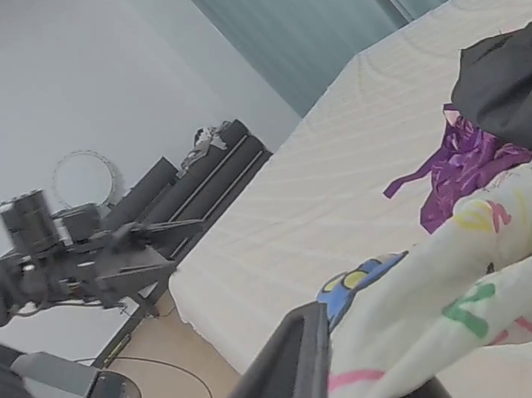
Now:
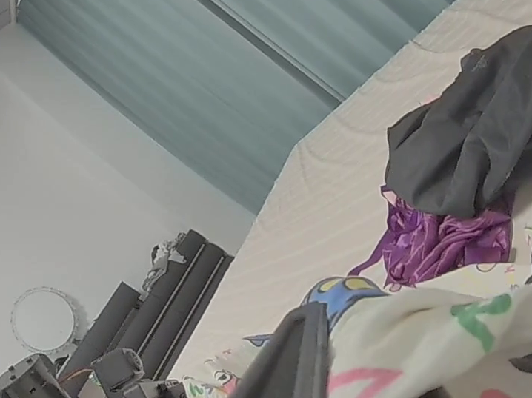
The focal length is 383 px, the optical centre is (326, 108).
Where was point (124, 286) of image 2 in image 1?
[164, 161]
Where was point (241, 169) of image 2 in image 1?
[298, 69]
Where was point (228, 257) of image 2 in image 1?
[267, 152]
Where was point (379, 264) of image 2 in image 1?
[426, 179]
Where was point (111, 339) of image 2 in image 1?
[143, 208]
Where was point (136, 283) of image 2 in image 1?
[176, 161]
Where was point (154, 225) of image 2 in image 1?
[202, 109]
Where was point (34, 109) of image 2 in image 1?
out of view
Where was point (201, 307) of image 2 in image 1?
[232, 194]
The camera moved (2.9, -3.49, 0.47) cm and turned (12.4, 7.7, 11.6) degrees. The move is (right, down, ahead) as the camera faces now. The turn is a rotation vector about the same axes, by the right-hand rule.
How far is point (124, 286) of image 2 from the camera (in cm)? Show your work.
In image 1: (164, 161)
Lens distortion: too large to triangulate
Estimated depth: about 237.2 cm
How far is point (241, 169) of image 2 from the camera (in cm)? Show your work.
In image 1: (298, 69)
Lens distortion: small
Corrected for the turn = (298, 69) rotated by (-12.4, -7.7, -11.6) degrees = (246, 164)
Disparity in x = 246 - 241 = 5 px, too small to triangulate
Estimated depth: about 286.5 cm
